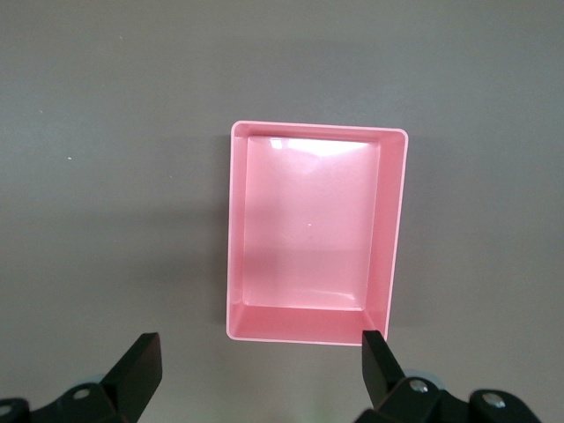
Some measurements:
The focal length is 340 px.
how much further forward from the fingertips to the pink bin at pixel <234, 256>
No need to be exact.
About 36 centimetres
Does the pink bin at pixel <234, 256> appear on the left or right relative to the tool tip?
Left
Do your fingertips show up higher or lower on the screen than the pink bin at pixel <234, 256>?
Lower
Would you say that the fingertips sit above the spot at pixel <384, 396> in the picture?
Yes
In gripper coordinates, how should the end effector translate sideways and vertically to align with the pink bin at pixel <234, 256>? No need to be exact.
Left: 6 centimetres, down: 5 centimetres
